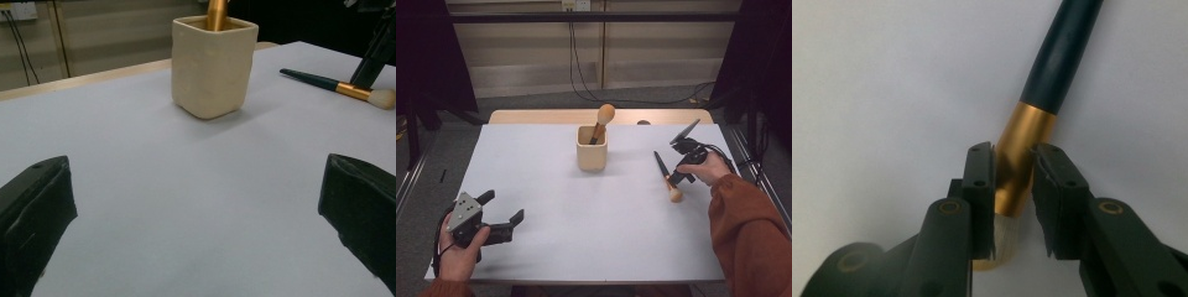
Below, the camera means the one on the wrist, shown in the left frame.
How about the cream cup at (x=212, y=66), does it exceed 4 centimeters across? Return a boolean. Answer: True
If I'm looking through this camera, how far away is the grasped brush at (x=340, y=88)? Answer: Roughly 41.6 centimeters
